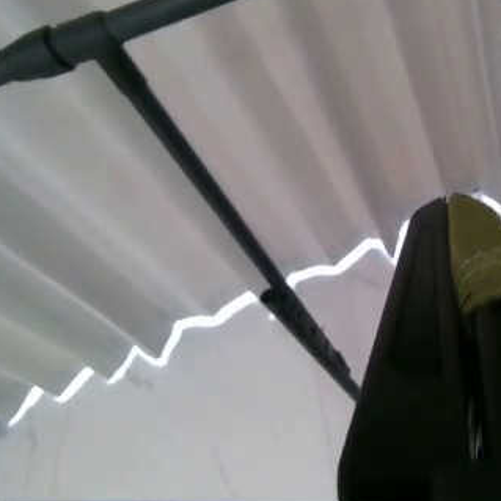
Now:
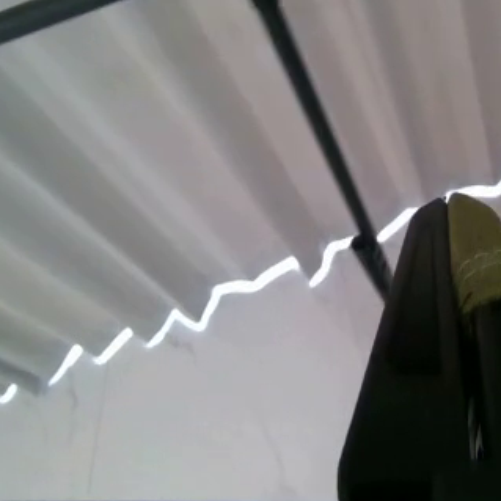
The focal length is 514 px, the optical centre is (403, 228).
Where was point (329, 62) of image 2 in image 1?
[272, 104]
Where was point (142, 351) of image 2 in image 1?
[102, 387]
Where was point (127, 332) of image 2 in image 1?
[88, 370]
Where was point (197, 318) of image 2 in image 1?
[157, 354]
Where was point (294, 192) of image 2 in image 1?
[249, 228]
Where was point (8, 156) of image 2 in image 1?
out of view
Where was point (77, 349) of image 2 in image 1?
[37, 390]
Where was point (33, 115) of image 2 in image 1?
out of view
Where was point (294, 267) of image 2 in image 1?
[254, 301]
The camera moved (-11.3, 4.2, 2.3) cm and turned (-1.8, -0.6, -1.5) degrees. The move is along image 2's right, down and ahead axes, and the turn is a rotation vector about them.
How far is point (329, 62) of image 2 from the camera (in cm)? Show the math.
Same point in image 1: (272, 104)
Lens distortion: small
Without the rotation = (272, 104) rotated by (1.8, 0.6, 1.5) degrees = (280, 84)
Disparity in x = 280 - 329 = -49 px
Pixels from centre = 280 - 403 = -123 px
Depth = (focal length * move right - pixels from centre * move ahead) / disparity = (514 * (-11.3) - (-123) * 2.3) / (-49) = (-5808.2 - (-282.9)) / (-49) = -5525.3 / (-49) = 112.8 cm
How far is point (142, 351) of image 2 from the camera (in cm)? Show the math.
Same point in image 1: (102, 387)
Lens distortion: small
Without the rotation = (102, 387) rotated by (1.8, 0.6, 1.5) degrees = (108, 361)
Disparity in x = 108 - 142 = -34 px
Pixels from centre = 108 - 403 = -295 px
Depth = (focal length * move right - pixels from centre * move ahead) / disparity = (514 * (-11.3) - (-295) * 2.3) / (-34) = (-5808.2 - (-678.5)) / (-34) = -5129.7 / (-34) = 150.9 cm
